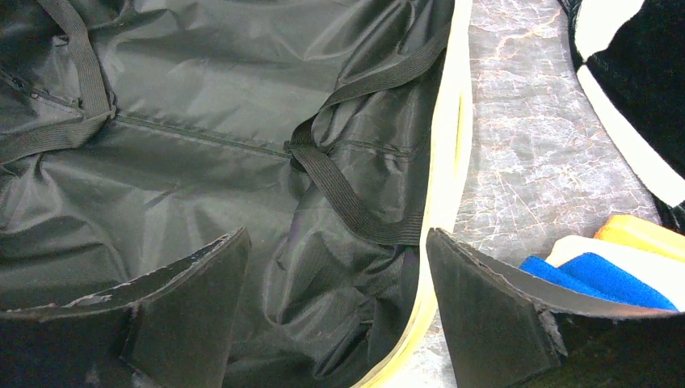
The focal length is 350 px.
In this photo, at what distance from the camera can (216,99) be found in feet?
1.161

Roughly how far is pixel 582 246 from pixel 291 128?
0.272 m

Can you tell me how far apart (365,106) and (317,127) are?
5.1 cm

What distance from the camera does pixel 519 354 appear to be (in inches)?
2.85

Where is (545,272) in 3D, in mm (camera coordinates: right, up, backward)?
(153, -57, -259)

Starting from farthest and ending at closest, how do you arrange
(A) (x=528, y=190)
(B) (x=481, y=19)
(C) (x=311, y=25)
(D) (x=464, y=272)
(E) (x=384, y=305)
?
1. (B) (x=481, y=19)
2. (C) (x=311, y=25)
3. (A) (x=528, y=190)
4. (E) (x=384, y=305)
5. (D) (x=464, y=272)

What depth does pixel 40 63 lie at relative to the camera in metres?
0.346

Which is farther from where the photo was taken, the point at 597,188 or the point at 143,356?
the point at 597,188

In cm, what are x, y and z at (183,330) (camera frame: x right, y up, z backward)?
(-3.9, -3.4, -8.7)

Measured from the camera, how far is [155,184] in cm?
29.9

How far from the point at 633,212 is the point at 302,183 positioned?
1.013 ft

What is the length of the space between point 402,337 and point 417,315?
0.052 feet

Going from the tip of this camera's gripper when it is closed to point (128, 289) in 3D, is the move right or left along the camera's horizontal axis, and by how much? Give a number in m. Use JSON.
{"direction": "left", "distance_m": 0.050}

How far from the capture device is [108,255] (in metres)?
0.291

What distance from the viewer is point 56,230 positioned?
30.2 centimetres

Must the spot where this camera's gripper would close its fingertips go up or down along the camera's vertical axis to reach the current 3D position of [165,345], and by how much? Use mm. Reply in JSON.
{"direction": "down", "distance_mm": 17}

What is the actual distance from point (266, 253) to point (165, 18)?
302mm

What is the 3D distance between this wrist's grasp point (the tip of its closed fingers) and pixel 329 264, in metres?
0.132

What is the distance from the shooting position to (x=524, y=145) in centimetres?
35.0

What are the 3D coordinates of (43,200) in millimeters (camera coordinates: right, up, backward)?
(-267, -5, -310)

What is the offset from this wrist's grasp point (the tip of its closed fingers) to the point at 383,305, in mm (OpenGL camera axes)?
(31, -60, -93)

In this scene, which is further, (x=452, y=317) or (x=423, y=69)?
(x=423, y=69)

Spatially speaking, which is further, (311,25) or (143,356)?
(311,25)

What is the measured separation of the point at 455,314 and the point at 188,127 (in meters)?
0.319

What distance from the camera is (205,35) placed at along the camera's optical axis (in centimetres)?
38.2

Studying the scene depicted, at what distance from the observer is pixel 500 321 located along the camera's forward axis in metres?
0.081

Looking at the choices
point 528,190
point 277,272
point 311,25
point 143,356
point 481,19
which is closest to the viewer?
point 143,356
